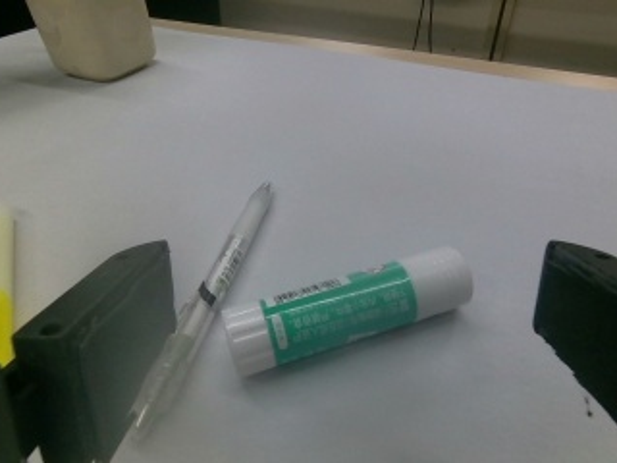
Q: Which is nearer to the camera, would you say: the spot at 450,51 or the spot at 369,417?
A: Pretty sure it's the spot at 369,417.
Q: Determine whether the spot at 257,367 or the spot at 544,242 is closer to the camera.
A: It's the spot at 257,367.
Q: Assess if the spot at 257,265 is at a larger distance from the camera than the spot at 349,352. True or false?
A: true
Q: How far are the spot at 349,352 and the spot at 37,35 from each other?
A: Around 600 mm, point to point.
